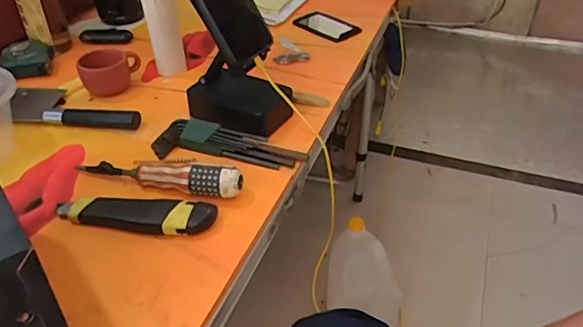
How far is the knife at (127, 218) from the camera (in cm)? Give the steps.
Edges: (56, 214), (216, 218)
True size across the view ≈ 15.6 cm
Size in pixels = √((216 - 56)² + (218 - 214)²) = 160 px
Focal length ≈ 490 px
Depth = focal length × true size / size in pixels = 490 × 15.6 / 160 = 47.8 cm
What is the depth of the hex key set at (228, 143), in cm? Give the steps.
Edges: (152, 142), (307, 156)
True size across the view ≈ 18.3 cm
Size in pixels = √((307 - 152)² + (156 - 142)²) = 156 px
Depth = focal length × true size / size in pixels = 490 × 18.3 / 156 = 57.5 cm
